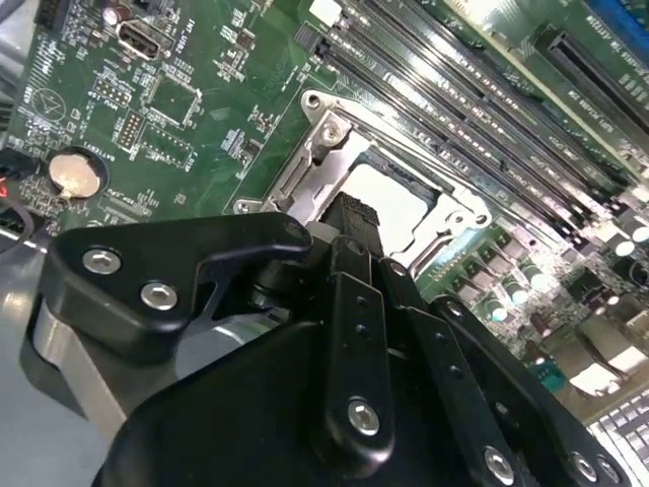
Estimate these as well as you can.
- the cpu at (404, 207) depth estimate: 177 mm
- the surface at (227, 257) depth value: 94 mm
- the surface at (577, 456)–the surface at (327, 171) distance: 123 mm
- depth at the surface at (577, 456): 82 mm
